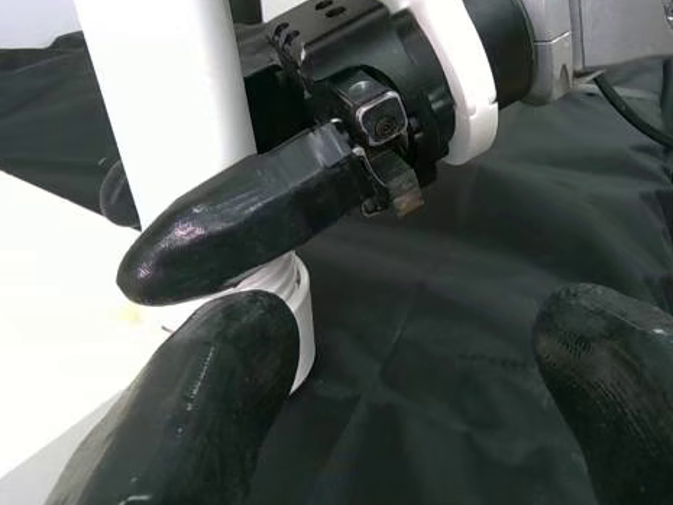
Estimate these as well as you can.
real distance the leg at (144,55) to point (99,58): 12 millimetres.
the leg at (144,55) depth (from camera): 139 millimetres.
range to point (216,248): 135 millimetres.
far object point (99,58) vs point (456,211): Point (456,211).
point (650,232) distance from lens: 264 millimetres.
